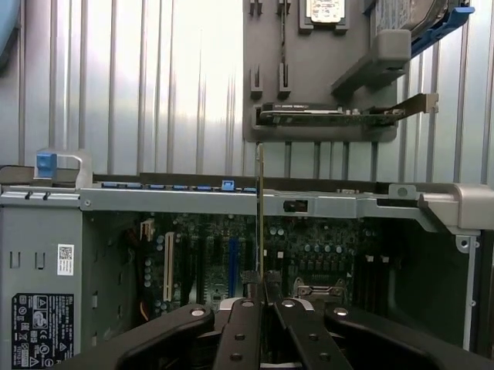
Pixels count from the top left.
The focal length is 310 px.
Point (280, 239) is 16 mm above the tabletop.
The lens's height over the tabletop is 409 mm.
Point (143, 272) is 18 mm above the tabletop.
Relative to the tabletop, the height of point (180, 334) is 320 mm.
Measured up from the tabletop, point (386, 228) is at 16 mm.
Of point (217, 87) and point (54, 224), point (217, 87) is lower.
